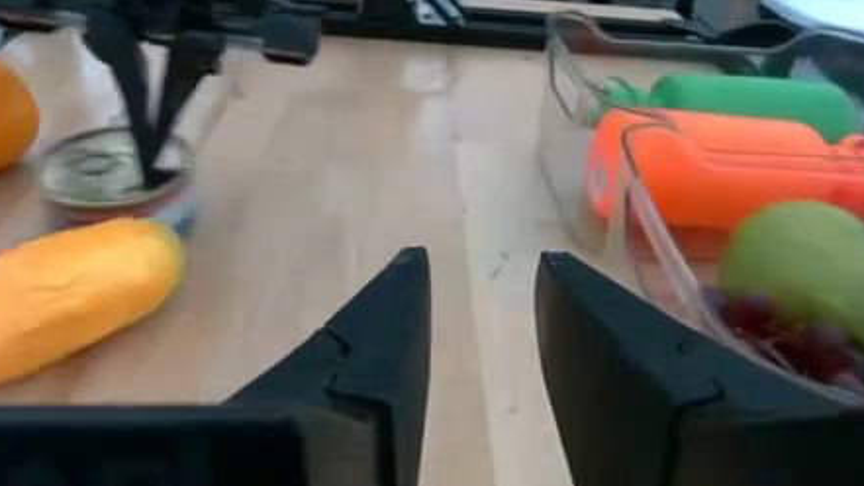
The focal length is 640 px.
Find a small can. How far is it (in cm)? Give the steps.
Pixel: (95, 191)
Opposite edges: (39, 175), (190, 182)
Size in the image = √((190 - 39)² + (182 - 175)²) = 151 px
Physical size ≈ 8.4 cm
Depth = focal length · physical size / size in the image = 640 · 8.4 / 151 = 35.6 cm
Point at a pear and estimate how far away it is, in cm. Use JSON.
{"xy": [804, 259], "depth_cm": 29.4}
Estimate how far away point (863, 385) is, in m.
0.248
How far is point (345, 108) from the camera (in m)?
0.533
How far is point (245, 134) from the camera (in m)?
0.485
